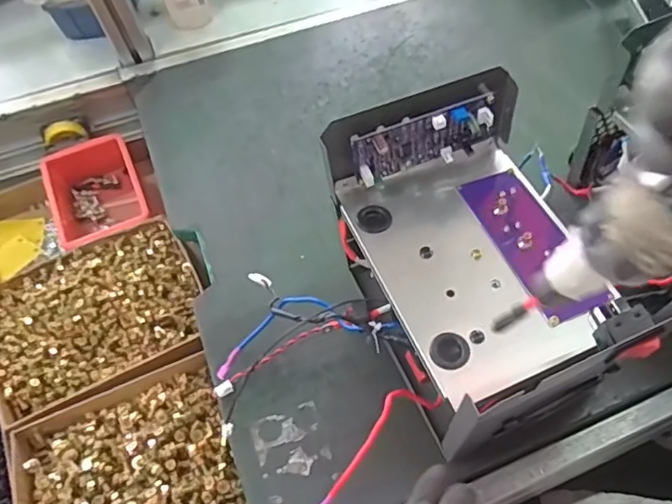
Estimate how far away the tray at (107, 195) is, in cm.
67.5
